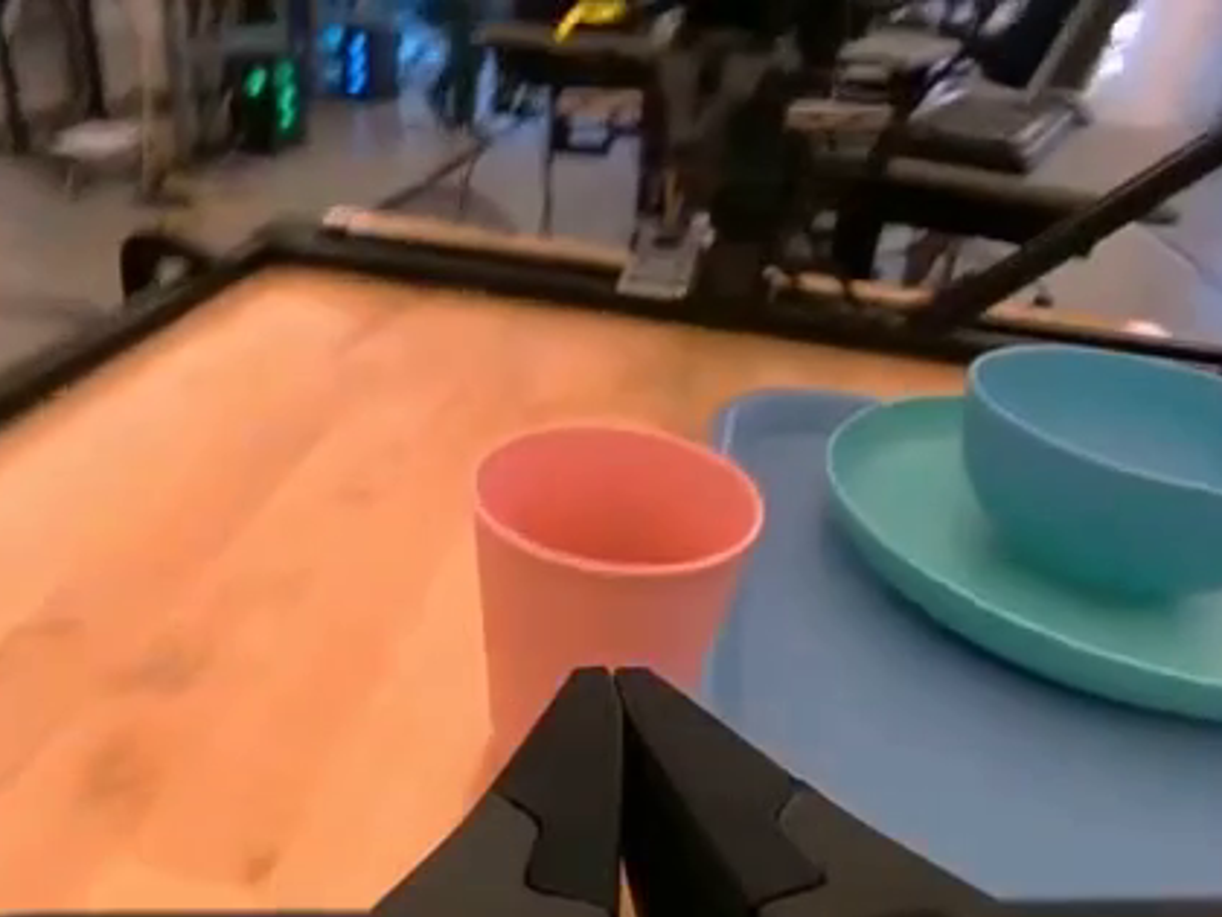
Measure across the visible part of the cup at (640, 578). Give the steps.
True size ≈ 7.0 cm
Endpoints: (480, 592), (741, 570)
Size in pixels = √((741 - 480)² + (592 - 570)²) = 262 px
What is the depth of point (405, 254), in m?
0.722
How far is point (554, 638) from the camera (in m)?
0.251
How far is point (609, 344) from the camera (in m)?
0.628
